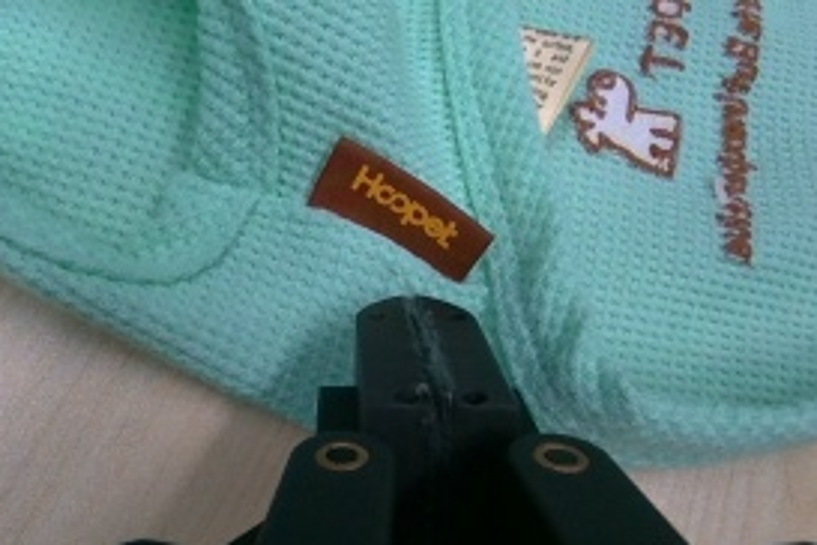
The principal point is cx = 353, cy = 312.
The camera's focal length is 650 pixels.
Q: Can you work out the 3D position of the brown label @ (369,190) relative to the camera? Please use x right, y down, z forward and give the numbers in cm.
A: (0.3, -2.2, 11.7)
